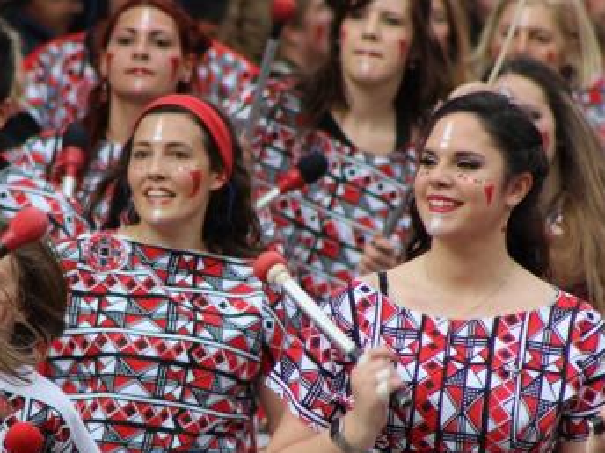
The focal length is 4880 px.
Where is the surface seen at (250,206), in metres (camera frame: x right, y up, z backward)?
(-0.14, 0.05, -12.76)

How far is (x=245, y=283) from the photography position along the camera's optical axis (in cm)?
1230

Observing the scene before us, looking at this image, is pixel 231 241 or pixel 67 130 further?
pixel 67 130

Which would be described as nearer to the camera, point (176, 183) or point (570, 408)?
point (570, 408)

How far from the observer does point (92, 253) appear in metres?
12.5

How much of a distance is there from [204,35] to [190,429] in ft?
13.3

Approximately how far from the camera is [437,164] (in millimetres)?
9865

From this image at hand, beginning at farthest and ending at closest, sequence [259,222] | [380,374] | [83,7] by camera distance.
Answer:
[83,7]
[259,222]
[380,374]

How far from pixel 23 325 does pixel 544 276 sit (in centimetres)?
183

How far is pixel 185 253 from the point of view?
12379 mm

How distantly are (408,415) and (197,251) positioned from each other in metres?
3.18

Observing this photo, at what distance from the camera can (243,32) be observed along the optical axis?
1965 centimetres

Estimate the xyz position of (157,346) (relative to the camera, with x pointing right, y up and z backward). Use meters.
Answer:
(-0.36, -0.30, -12.05)

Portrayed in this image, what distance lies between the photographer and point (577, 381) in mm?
9400

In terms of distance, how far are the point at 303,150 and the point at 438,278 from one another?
5.95 meters

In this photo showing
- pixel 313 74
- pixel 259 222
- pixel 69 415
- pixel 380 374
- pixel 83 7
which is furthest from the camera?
pixel 83 7

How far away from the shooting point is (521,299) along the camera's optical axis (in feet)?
31.6

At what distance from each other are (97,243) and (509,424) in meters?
3.46

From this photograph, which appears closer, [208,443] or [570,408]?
[570,408]

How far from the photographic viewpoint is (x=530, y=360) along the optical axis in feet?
30.8

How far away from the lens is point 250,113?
15154mm

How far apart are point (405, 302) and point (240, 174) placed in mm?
3276

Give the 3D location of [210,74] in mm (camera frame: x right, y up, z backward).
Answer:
(-325, 536, -17190)
